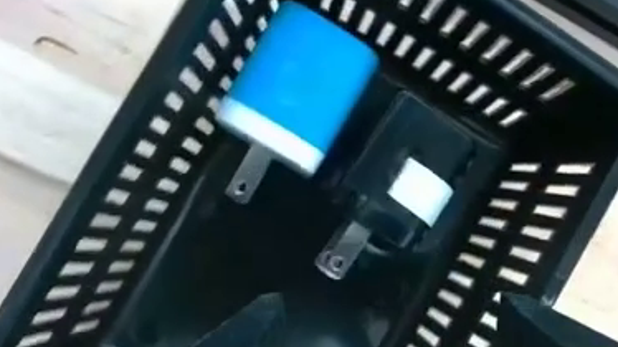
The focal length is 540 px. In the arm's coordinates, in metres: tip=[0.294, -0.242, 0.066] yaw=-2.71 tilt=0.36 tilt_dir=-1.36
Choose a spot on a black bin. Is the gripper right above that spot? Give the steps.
Black bin: at (157, 256)
Going straight down, the gripper lands at: (365, 285)
Gap right in the picture ≈ -0.067 m
Gap up in the picture ≈ 0.009 m
Picture right, in the arm's axes = (cos(yaw), sin(yaw)) = (cos(-2.71), sin(-2.71)) = (-0.908, -0.418)
Picture up, in the arm's axes = (-sin(yaw), cos(yaw)) = (0.418, -0.908)
Move = gap right × picture right + gap up × picture up = -0.067 × (-0.908, -0.418) + 0.009 × (0.418, -0.908) = (0.065, 0.020) m
Goal = tip + move = (0.294, -0.242) + (0.065, 0.020) = (0.359, -0.222) m
Length of the move = √(0.065² + 0.020²) = 0.068 m
Lined up (within 0.02 m)? 0.068 ≥ 0.02, so no
